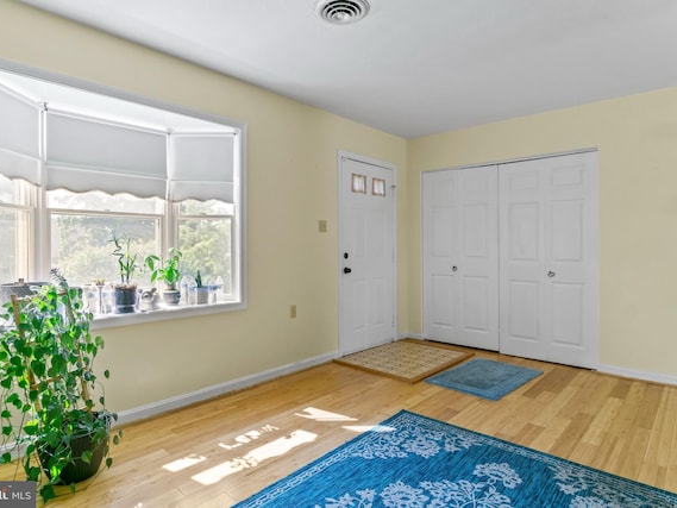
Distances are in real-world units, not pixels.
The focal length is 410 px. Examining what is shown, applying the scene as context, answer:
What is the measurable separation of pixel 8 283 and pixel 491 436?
307 cm

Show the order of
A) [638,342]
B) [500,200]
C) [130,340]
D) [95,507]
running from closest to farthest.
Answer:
1. [95,507]
2. [130,340]
3. [638,342]
4. [500,200]

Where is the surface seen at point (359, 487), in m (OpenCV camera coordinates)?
(0.11, 1.16, 2.03)

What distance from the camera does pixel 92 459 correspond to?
2.06 m

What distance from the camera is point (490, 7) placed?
2.36 m

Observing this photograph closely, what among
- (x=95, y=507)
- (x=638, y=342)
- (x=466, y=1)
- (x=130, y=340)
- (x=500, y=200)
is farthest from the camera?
(x=500, y=200)

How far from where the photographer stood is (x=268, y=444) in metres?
2.48

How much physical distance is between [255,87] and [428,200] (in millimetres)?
2571

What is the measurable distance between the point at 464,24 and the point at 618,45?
3.88 ft

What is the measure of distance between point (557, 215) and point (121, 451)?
165 inches

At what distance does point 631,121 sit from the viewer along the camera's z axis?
147 inches

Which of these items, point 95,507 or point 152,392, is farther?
point 152,392

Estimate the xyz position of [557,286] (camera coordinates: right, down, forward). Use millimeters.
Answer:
(2217, 325, 4168)

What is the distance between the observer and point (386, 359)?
4.23 metres

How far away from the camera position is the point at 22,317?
1888mm

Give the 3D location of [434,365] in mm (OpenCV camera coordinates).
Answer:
(942, 1095, 4014)

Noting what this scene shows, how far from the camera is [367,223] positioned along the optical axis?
4746 mm

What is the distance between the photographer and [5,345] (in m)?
1.82

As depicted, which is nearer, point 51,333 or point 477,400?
point 51,333

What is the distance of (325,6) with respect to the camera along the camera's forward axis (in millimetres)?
2337

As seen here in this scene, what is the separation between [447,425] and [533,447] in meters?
0.52

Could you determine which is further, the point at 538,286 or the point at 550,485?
the point at 538,286

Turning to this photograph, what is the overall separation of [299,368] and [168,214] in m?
1.85
